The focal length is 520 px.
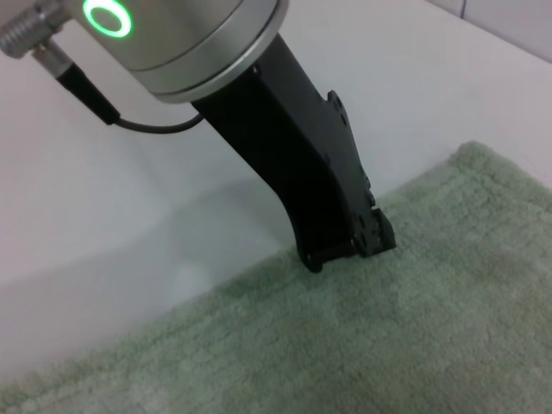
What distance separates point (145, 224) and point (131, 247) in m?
0.018

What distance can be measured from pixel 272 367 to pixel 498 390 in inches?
3.84

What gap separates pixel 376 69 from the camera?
0.427 metres

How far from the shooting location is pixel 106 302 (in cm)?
26.8

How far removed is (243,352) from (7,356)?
0.368ft

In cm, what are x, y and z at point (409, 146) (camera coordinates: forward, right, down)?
(35.3, 8.6, -4.2)

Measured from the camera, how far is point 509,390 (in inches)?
8.88

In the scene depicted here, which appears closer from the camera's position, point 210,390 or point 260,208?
point 210,390

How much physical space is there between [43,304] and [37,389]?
52 mm

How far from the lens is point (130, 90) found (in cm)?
41.5

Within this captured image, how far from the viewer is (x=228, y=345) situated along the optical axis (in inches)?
9.59

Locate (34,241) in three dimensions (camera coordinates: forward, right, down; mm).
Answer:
(300, -141, 19)

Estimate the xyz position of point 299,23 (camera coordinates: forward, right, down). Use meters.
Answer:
(0.490, 0.017, -0.172)

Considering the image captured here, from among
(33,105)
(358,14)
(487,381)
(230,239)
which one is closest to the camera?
(487,381)

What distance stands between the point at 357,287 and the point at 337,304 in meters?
0.015

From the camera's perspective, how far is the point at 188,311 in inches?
10.16

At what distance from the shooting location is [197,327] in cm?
25.1

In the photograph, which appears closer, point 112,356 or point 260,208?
point 112,356

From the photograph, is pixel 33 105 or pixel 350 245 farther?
pixel 33 105

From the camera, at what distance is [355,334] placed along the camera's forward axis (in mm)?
246

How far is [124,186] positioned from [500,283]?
226mm

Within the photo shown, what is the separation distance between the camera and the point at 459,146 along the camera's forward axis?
35.1 cm

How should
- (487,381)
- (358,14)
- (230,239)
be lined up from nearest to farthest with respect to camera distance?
1. (487,381)
2. (230,239)
3. (358,14)
